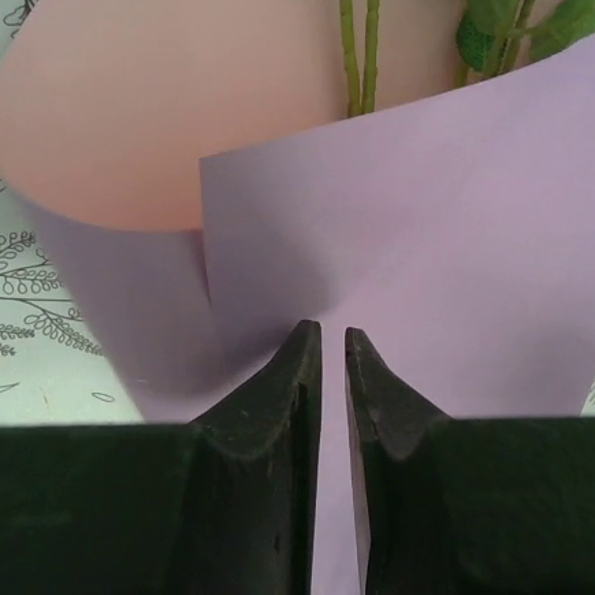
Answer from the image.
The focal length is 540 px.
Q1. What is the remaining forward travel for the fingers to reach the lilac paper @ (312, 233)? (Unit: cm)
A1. 2.4 cm more.

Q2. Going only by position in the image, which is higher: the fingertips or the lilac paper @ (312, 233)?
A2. The lilac paper @ (312, 233) is higher in the image.

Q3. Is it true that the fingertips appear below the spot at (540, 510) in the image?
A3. No.

